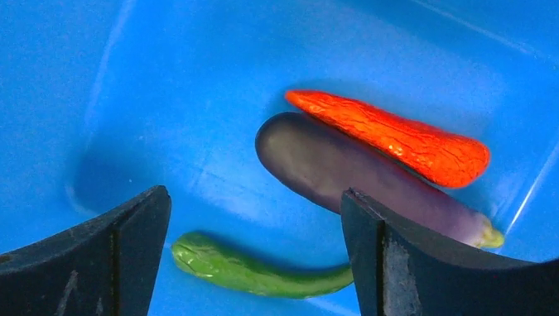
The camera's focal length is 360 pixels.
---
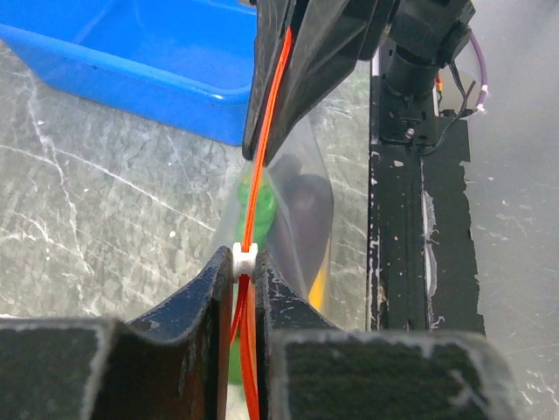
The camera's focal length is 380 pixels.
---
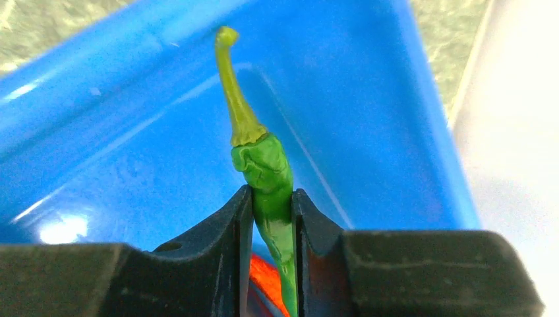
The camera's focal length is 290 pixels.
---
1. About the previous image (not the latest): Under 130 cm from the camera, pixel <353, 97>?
yes
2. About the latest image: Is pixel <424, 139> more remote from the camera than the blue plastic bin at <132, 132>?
no
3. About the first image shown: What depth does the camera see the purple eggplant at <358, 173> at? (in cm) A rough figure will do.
23 cm
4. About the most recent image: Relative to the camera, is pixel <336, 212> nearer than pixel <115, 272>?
no
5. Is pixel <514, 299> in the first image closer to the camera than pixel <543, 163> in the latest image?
yes
